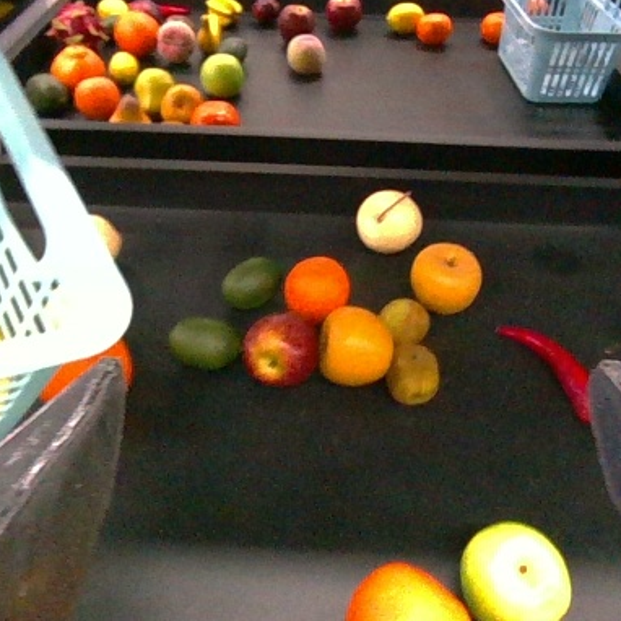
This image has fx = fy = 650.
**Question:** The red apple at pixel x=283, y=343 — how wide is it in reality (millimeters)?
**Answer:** 78 mm

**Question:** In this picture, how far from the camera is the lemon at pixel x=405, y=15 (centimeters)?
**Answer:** 158.3 cm

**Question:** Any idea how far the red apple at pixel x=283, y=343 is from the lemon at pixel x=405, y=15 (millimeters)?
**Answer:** 1160 mm

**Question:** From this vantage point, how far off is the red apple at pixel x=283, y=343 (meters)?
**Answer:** 0.667 m

